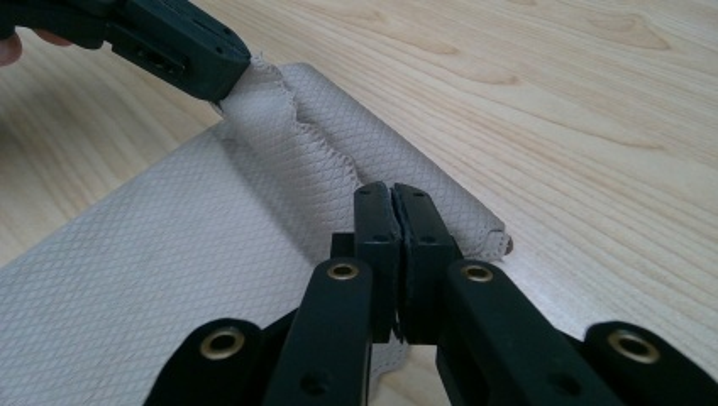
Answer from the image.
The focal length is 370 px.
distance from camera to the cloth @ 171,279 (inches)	5.3
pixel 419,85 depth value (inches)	6.9
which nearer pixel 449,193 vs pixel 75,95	pixel 449,193
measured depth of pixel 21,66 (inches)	8.0
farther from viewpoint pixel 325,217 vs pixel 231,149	pixel 231,149
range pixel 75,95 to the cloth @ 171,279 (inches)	5.0
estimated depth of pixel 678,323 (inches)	4.6
